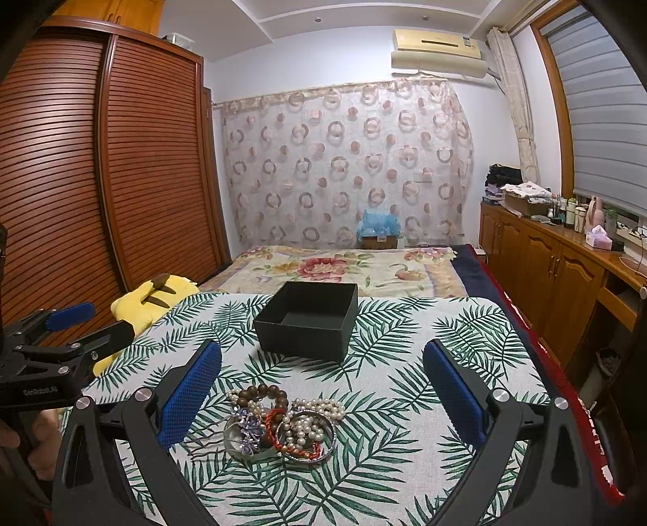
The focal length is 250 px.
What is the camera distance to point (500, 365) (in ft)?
0.853

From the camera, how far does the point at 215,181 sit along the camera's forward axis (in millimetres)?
2058

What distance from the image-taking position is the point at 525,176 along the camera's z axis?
141.3 cm

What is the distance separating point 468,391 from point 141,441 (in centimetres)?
10.6

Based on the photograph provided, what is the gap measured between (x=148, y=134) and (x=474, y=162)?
2.395 m

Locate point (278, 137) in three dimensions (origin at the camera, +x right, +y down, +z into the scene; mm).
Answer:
(-401, -1235, 2005)

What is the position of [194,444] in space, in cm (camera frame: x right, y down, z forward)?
(-14.4, 19.3, 20.5)

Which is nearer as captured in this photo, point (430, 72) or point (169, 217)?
point (169, 217)

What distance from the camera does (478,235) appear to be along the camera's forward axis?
201.5 centimetres

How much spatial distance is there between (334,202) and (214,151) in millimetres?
1271

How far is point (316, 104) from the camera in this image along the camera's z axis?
1842mm

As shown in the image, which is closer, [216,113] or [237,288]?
[237,288]

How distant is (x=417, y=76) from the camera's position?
1.560 meters

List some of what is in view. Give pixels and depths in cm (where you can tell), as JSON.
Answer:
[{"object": "floral blanket", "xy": [344, 268], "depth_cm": 133.1}, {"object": "slatted wooden wardrobe", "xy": [121, 161]}, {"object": "brown wooden bead bracelet", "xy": [261, 395]}]

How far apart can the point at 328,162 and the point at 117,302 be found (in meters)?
1.937

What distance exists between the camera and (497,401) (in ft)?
0.190

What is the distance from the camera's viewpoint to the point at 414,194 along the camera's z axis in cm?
200.8

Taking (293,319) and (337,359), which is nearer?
(337,359)
